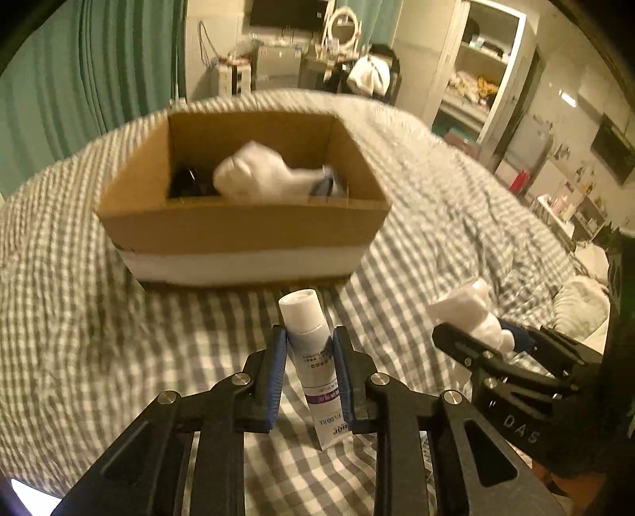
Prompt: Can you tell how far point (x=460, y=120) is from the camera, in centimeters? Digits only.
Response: 183.9

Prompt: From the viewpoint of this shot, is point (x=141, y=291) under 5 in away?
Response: No.

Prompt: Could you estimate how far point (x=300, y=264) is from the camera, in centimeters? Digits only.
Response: 20.6

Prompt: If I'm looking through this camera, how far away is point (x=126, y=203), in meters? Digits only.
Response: 0.151

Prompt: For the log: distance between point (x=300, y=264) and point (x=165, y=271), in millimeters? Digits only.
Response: 116

